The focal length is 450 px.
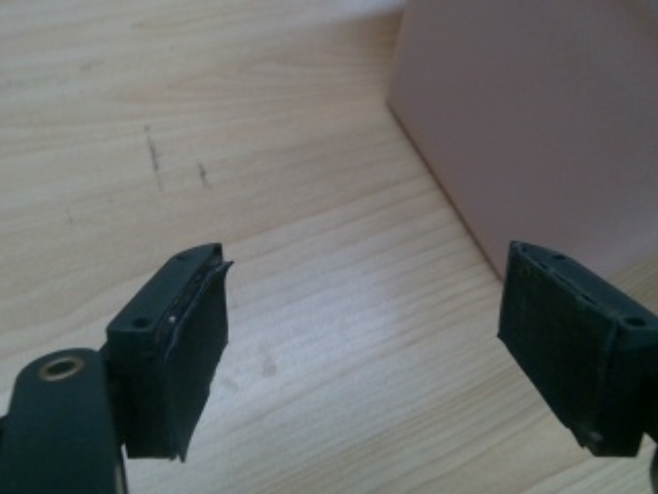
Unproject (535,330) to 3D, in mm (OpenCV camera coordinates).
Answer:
(41, 17, 90)

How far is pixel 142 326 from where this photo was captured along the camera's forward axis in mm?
70

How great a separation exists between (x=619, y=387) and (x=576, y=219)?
104 mm

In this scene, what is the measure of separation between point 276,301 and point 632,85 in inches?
5.65

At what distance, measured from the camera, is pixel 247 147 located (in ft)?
0.75

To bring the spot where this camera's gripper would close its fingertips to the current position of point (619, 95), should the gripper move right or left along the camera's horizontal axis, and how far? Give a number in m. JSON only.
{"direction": "right", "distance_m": 0.076}

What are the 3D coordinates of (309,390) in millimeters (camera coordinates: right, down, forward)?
(-8, 57, 177)

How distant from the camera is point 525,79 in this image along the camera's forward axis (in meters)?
0.16

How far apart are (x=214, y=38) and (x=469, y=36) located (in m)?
0.16

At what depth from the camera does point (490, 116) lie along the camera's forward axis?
7.12 inches

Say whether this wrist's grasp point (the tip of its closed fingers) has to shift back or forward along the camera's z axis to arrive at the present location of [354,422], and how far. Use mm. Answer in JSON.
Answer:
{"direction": "forward", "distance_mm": 61}

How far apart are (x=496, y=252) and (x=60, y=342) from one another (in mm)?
188

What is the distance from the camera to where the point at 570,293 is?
0.08 metres

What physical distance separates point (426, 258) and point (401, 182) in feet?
0.14

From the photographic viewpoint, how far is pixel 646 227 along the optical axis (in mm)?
144

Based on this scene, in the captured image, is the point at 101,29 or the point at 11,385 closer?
the point at 11,385

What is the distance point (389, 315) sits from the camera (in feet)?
0.64

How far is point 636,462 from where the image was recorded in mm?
179

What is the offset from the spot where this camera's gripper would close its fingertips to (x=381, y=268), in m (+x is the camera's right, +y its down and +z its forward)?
(0.016, 0.003, 0.092)

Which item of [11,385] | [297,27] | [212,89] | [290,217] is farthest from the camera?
[297,27]

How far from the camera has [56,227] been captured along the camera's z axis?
0.20m

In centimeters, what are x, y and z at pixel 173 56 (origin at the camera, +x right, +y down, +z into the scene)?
(-8.9, -10.9, 25.1)

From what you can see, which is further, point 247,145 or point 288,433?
point 247,145

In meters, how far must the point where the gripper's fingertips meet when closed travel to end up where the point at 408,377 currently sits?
0.09

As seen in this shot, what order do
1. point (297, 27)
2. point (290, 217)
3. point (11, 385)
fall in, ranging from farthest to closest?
point (297, 27)
point (290, 217)
point (11, 385)

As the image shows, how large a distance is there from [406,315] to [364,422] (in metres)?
0.05

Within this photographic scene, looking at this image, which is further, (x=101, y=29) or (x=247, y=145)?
(x=101, y=29)
